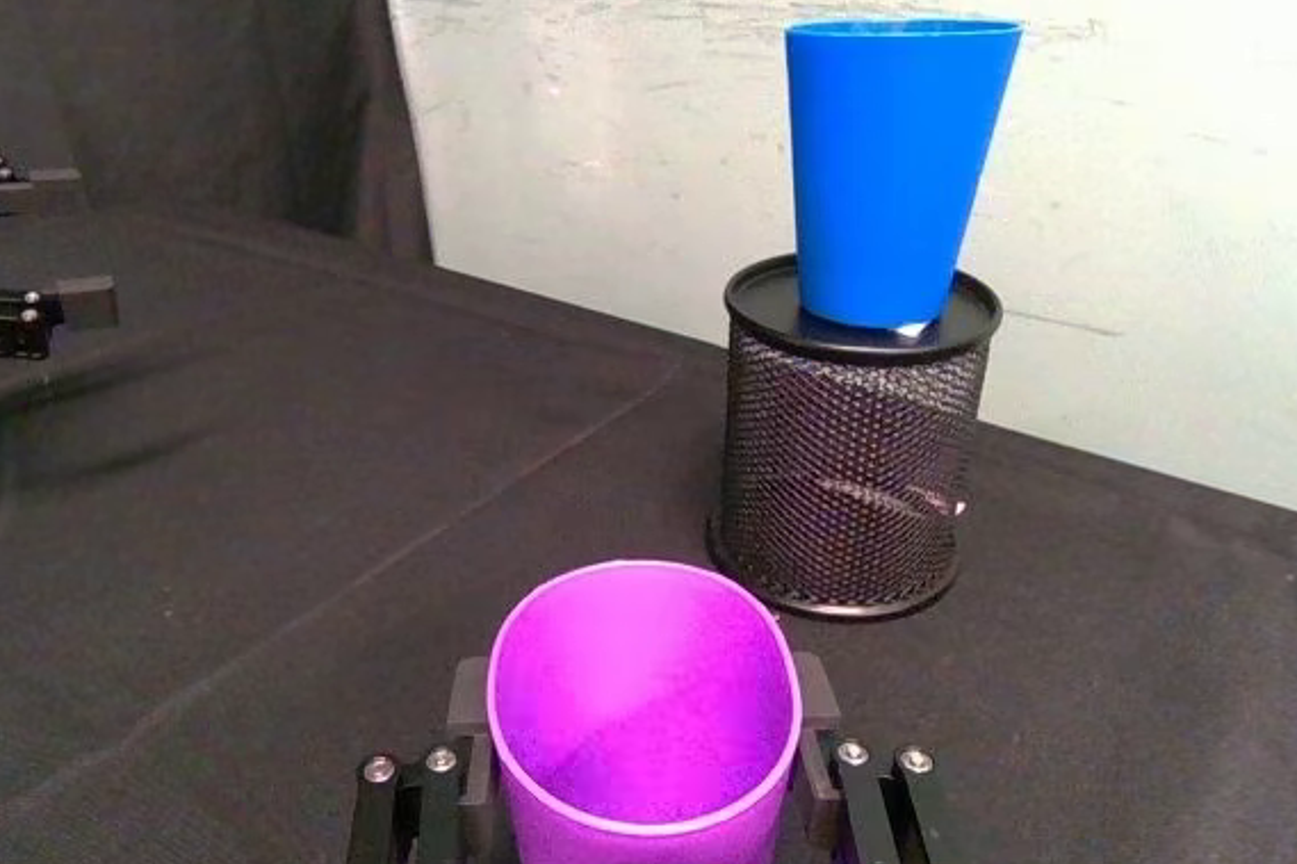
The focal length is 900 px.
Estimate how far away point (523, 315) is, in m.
0.54
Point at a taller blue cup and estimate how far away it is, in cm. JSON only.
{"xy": [896, 99], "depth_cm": 23.1}
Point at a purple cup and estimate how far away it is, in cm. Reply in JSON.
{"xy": [643, 675], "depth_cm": 17.6}
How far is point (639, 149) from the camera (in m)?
0.83
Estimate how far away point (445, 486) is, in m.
0.38
